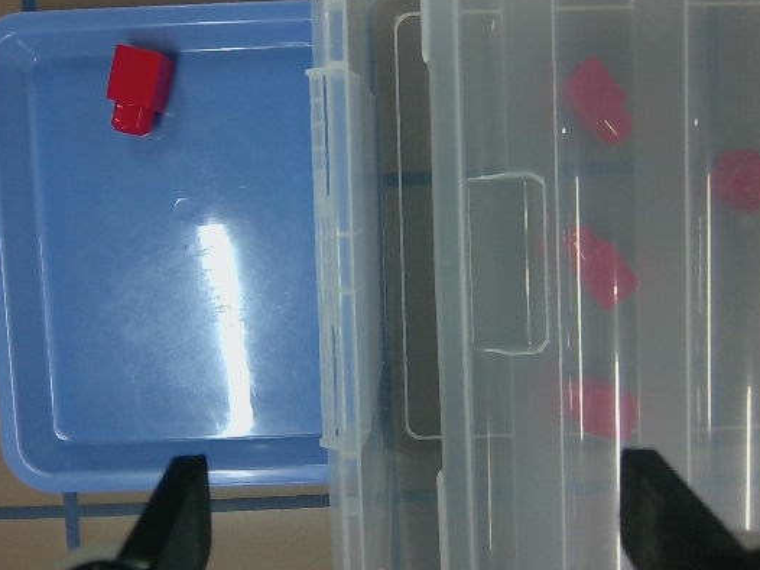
Prompt: 19 centimeters forward along the gripper axis — would that still leave it short of the blue tray at column 153, row 311? Write 1 for yes and 0 for no.
Response: 1

Prompt: Find the left/right offset of the blue tray at column 153, row 311 relative to the tips of the gripper. [centimetres] Positive means right.
Response: -16.5

